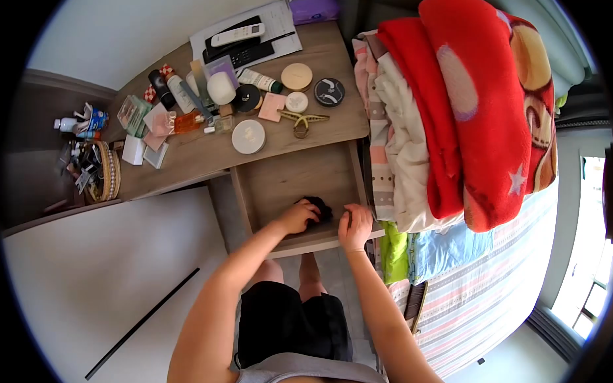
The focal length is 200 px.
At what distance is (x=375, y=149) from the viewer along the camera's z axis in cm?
46.3

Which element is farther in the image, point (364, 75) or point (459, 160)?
point (364, 75)

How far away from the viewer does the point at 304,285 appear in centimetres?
82.4

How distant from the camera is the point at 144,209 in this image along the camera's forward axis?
1.971ft

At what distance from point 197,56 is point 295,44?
0.285 m

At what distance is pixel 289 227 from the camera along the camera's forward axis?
506mm

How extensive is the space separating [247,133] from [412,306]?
0.967 m

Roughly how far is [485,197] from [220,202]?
133.6 centimetres

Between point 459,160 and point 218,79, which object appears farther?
point 218,79

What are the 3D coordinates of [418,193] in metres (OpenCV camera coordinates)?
(0.227, 0.003, 0.366)

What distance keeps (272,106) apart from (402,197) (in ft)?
1.151

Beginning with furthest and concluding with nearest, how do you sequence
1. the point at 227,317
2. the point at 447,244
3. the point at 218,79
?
the point at 447,244, the point at 218,79, the point at 227,317

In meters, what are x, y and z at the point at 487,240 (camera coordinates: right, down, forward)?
(0.791, 0.211, 0.601)

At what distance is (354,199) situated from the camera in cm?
60.9

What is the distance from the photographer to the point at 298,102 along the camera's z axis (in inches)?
16.58

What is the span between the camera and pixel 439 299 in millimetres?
759

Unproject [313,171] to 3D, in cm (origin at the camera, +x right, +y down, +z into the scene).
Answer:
(2.0, -6.1, 60.4)

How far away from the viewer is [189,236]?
885 millimetres

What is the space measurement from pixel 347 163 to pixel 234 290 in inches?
17.99

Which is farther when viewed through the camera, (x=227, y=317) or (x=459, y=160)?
(x=459, y=160)

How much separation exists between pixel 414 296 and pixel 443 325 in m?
0.429

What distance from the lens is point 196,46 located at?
412mm

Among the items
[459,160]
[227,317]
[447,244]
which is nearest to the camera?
[227,317]
